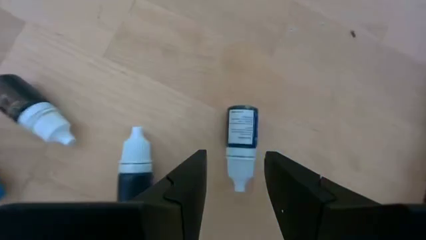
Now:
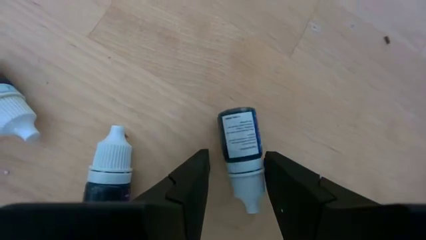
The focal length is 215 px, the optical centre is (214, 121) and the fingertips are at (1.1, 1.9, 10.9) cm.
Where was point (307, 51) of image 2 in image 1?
[286, 49]
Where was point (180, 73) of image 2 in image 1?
[183, 79]
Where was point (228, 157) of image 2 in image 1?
[227, 142]
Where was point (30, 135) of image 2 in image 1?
[69, 141]
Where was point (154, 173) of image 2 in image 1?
[169, 163]
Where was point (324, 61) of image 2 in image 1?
[301, 56]
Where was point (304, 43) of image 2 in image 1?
[283, 43]
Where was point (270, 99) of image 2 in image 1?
[258, 93]
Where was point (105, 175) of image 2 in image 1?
[132, 166]
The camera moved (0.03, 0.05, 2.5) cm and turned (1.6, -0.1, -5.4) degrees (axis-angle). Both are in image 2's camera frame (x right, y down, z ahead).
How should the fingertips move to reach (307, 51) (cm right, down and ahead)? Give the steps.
In image 1: (286, 49)
Lens distortion: small
Without the rotation = (286, 49) rotated by (-1.6, 0.1, 5.4) degrees = (292, 63)
Shift in x = 292 − 307 = -15 px
Pixels from centre = 292 − 214 = 78 px
Depth = (focal length × move right − pixels from centre × move ahead) ÷ shift = (215 × 0.03 − 78 × 2.5) ÷ (-15) = (6.45 − 195) ÷ (-15) = -188.55 ÷ (-15) = 12.6 cm
Right of the camera = (x − centre x) × depth ÷ focal length = (307 − 214) × 12.6 ÷ 215 = 5.5 cm
Down from the camera = (y − centre y) × depth ÷ focal length = (51 − 121) × 12.6 ÷ 215 = -4.1 cm
From the fingertips = (right, down, depth) − fingertips = (5.5, -4.1, 12.6) − (1.1, 1.9, 10.9) = (4.4, -6.0, 1.7) cm
Is that point where the fingertips would close? no
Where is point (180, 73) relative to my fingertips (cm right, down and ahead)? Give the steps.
In image 1: (183, 79)
Lens distortion: small
Without the rotation = (183, 79) rotated by (-1.6, 0.1, 5.4) degrees = (187, 83)
Shift in y = 83 − 73 = 10 px
Pixels from centre = 83 − 121 = -38 px
Depth = (focal length × move down − pixels from centre × move ahead) ÷ shift = (215 × 0.05 − (-38) × 2.5) ÷ 10 = (10.75 − (-95)) ÷ 10 = 105.75 ÷ 10 = 10.6 cm
Right of the camera = (x − centre x) × depth ÷ focal length = (180 − 214) × 10.6 ÷ 215 = -1.7 cm
Down from the camera = (y − centre y) × depth ÷ focal length = (73 − 121) × 10.6 ÷ 215 = -2.4 cm
From the fingertips = (right, down, depth) − fingertips = (-1.7, -2.4, 10.6) − (1.1, 1.9, 10.9) = (-2.8, -4.3, -0.3) cm
Is that point where the fingertips would close? no
